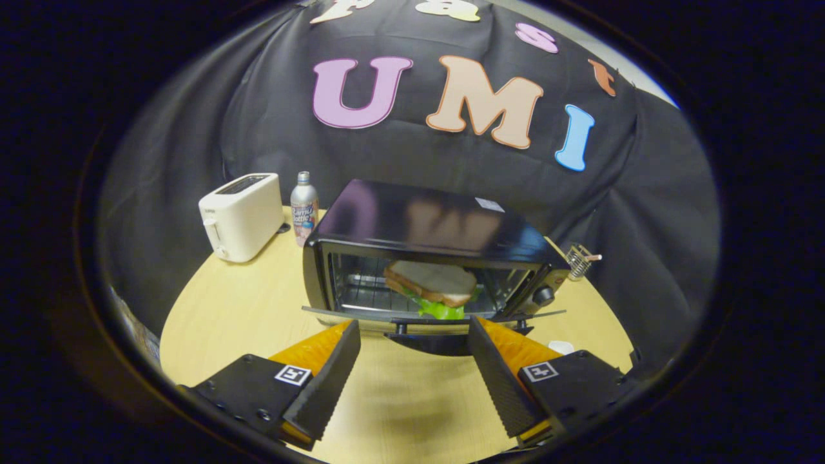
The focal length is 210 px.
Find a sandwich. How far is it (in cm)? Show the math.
Location: (436, 284)
Edge pixels: (388, 286), (476, 294)
Apparent size = √((476 - 388)² + (294 - 286)²) = 88 px
True size ≈ 11.8 cm
Distance from the camera = focal length · true size / apparent size = 210 · 11.8 / 88 = 28.2 cm
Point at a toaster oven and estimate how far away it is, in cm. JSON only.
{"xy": [390, 223], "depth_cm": 22.7}
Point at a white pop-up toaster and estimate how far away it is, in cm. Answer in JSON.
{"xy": [242, 213], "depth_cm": 29.0}
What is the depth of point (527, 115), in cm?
48.9
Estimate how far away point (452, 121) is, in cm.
50.5
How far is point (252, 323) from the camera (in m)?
0.228
